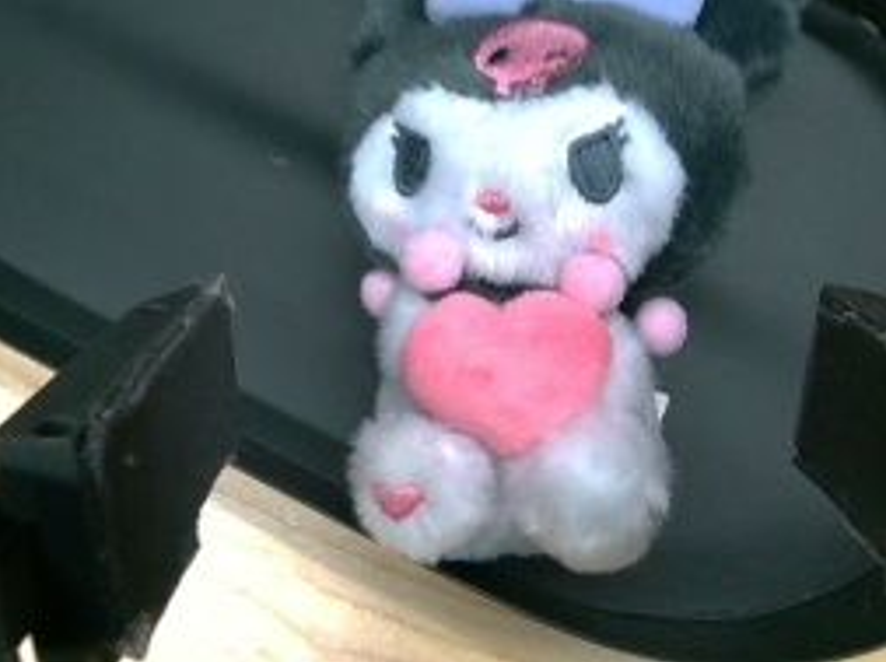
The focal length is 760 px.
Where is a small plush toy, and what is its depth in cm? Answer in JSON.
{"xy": [544, 159], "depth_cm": 12.0}
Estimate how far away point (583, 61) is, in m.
0.122
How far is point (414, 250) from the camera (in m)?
0.125
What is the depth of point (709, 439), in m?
0.160
